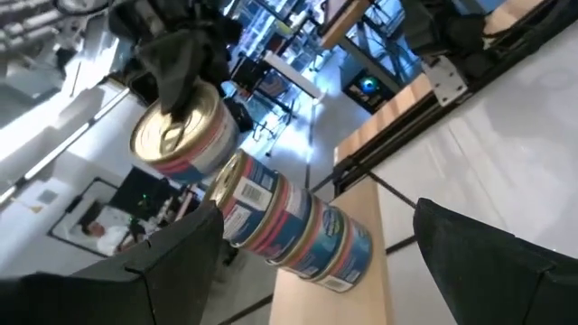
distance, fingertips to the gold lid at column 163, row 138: 18 centimeters
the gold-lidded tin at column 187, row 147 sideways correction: 9 centimeters left
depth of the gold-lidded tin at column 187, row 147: 22 centimeters
